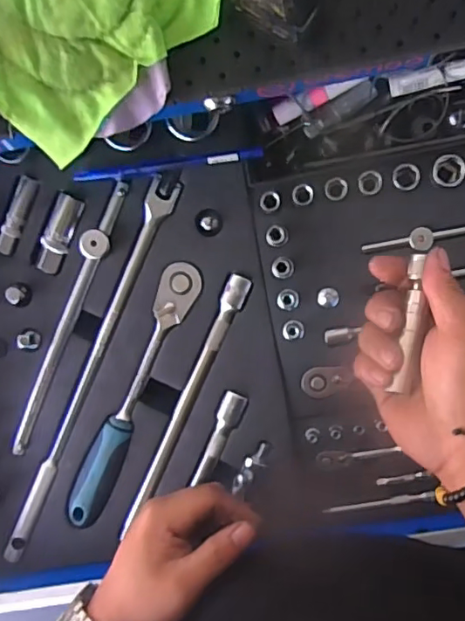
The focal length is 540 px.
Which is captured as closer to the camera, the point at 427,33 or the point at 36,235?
the point at 427,33

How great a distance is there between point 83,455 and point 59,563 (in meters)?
0.111

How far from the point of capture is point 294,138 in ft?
1.410

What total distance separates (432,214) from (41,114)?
280 millimetres

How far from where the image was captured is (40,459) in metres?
0.489

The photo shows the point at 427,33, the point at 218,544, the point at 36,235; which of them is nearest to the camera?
the point at 427,33

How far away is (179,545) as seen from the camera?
38.1cm

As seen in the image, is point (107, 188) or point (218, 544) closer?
point (218, 544)

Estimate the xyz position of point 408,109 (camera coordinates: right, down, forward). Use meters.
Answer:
(0.141, -0.158, 0.419)

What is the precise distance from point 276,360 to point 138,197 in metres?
0.171

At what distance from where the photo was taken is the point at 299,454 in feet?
1.440

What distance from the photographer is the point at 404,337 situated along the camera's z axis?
1.104 ft

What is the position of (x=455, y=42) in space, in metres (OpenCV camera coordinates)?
(0.139, -0.165, 0.326)

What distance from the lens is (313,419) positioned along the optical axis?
1.429 feet

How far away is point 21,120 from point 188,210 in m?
0.131

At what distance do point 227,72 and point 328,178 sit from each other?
0.361ft

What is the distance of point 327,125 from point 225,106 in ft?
0.301

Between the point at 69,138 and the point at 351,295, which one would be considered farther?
the point at 351,295

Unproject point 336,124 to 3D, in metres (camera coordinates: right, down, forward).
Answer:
(0.084, -0.145, 0.423)

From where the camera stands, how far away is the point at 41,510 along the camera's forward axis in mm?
493

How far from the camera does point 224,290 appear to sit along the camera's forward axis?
446mm

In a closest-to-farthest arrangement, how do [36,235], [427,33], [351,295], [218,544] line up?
1. [427,33]
2. [218,544]
3. [351,295]
4. [36,235]

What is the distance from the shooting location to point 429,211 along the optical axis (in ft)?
1.321
